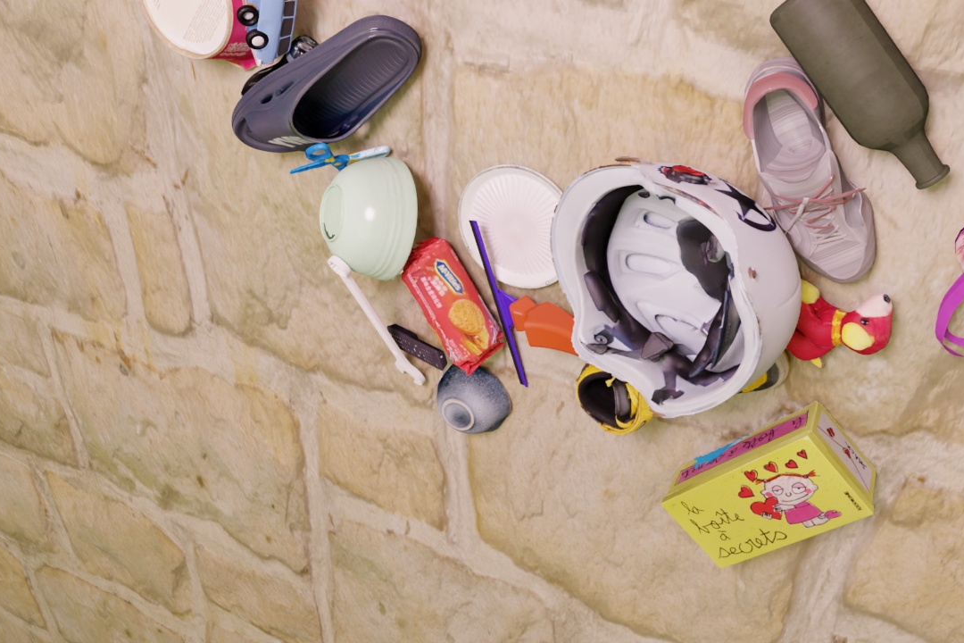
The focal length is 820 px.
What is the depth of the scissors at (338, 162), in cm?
98.3
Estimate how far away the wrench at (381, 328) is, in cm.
105.9
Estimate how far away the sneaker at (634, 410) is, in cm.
92.1
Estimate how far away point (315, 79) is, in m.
0.892
